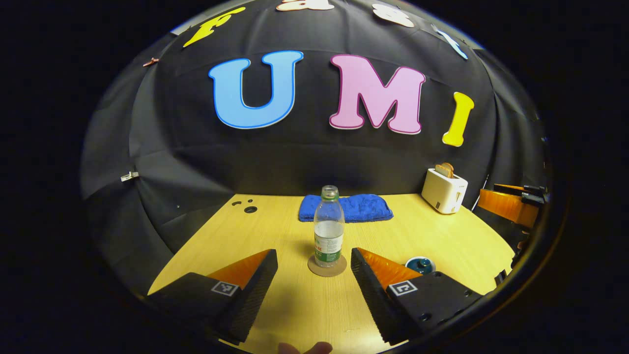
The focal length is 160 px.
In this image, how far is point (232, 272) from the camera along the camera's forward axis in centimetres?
7.7

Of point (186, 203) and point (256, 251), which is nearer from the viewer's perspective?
point (256, 251)

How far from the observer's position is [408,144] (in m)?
0.27

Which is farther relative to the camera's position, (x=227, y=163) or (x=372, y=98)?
(x=227, y=163)

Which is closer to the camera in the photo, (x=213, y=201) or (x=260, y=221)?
(x=260, y=221)

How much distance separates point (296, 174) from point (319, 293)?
0.24 m

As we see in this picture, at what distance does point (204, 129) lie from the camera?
23.6cm

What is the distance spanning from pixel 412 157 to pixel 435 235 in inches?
7.23

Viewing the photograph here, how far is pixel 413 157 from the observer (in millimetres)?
289

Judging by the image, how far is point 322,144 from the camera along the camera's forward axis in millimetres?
271

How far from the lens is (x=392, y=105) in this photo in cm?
22.3

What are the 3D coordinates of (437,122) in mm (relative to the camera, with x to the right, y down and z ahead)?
(248, -135, 239)

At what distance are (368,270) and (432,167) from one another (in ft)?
1.13

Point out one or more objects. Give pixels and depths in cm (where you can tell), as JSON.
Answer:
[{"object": "dark blue teacup", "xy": [419, 265], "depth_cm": 12.4}, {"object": "wooden table", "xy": [236, 241], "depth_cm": 20.9}, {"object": "folded blue towel", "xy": [345, 207]}, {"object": "round coaster", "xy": [327, 267], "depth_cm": 16.9}, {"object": "white toaster", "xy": [444, 191], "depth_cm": 24.6}, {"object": "clear water bottle", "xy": [328, 233]}]

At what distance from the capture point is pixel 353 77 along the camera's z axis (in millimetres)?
196

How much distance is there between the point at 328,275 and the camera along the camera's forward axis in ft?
0.52

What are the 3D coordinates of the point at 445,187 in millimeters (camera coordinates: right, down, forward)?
(257, 16, 241)

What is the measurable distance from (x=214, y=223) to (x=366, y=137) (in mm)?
329
